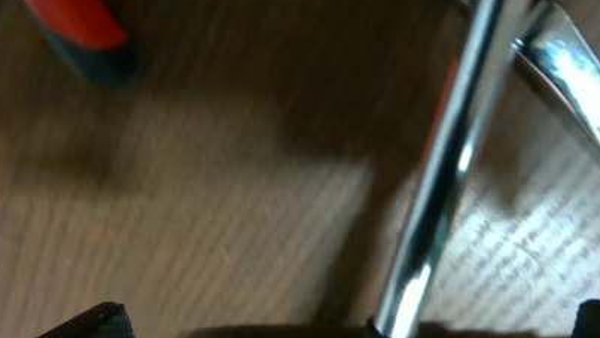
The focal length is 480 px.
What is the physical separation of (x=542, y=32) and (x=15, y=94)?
0.388ft

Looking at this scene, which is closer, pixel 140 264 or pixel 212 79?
pixel 212 79

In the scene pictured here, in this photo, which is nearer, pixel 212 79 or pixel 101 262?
pixel 212 79

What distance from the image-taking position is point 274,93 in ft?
0.362

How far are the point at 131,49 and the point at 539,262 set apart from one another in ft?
0.356

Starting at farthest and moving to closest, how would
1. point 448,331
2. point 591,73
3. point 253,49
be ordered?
1. point 448,331
2. point 253,49
3. point 591,73

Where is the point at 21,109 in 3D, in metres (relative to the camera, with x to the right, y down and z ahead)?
(-0.067, -0.014, 0.123)

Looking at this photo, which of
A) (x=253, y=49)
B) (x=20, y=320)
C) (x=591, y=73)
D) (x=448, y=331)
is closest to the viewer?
(x=591, y=73)

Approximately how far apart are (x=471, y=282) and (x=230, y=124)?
7.3 centimetres

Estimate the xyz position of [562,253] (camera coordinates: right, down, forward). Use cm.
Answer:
(6.5, 2.1, 11.4)

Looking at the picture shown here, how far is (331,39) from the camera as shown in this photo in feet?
0.340

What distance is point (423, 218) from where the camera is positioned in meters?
0.093

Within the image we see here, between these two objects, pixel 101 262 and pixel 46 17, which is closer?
pixel 46 17

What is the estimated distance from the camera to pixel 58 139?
124mm

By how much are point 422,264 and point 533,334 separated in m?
0.055

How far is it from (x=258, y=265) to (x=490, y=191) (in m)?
0.063

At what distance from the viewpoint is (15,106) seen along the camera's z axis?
0.123 metres

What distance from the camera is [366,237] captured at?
0.121 meters

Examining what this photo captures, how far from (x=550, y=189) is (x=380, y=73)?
1.92 inches

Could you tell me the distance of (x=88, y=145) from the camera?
124mm

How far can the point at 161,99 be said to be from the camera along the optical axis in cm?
11.5

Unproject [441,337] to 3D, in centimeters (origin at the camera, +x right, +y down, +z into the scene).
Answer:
(3.9, 4.6, 13.0)

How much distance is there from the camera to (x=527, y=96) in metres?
0.101
